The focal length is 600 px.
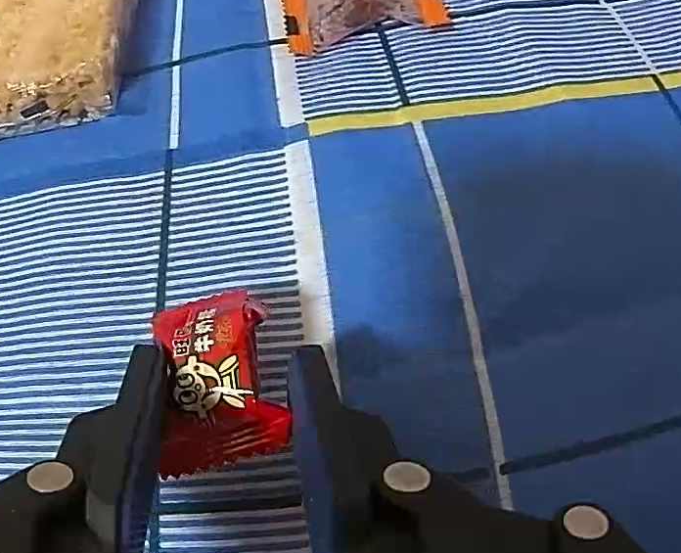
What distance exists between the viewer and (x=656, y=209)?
0.159m

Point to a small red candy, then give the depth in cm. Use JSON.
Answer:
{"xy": [215, 361], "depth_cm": 11.8}

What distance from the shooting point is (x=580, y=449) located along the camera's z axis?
0.129 m

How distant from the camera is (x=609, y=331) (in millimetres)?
143

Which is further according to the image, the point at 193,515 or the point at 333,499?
the point at 193,515

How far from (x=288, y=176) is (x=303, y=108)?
28 millimetres

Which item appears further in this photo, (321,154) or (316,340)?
(321,154)

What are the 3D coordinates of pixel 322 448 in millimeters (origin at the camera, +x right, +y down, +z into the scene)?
(-2, 26, 90)

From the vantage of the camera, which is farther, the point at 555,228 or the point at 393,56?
the point at 393,56

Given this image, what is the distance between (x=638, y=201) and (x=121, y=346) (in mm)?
151

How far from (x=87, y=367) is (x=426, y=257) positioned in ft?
0.308

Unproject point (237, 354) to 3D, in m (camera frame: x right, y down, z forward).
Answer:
(-0.020, 0.016, 0.119)

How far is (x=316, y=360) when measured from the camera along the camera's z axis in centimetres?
11.5

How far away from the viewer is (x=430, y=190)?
0.168 m

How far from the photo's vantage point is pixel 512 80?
0.615 feet

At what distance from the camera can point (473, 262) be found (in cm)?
15.6

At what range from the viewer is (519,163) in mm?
171

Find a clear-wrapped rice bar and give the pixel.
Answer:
(44,48)

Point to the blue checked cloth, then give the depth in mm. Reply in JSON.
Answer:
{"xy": [582, 224], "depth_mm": 159}

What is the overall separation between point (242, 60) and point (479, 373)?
0.136m
